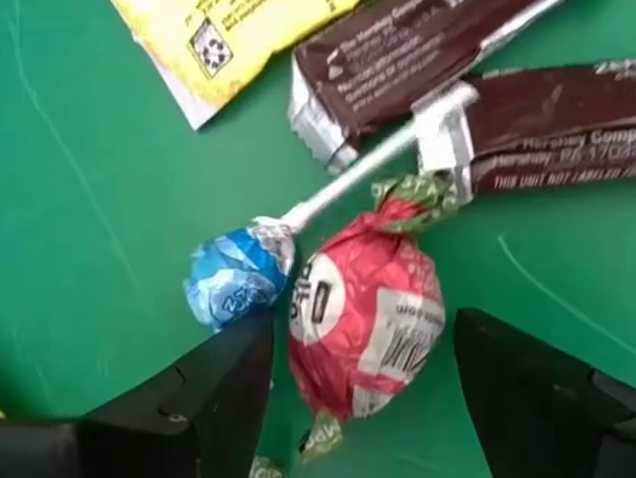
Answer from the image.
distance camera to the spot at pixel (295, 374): 10.6 centimeters
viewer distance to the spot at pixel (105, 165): 12.7 centimeters
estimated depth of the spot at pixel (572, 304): 11.2 centimeters
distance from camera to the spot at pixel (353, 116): 10.9 centimeters
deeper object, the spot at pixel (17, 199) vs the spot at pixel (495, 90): the spot at pixel (17, 199)
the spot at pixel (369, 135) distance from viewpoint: 11.2 centimeters
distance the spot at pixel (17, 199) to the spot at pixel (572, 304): 15.1 centimeters
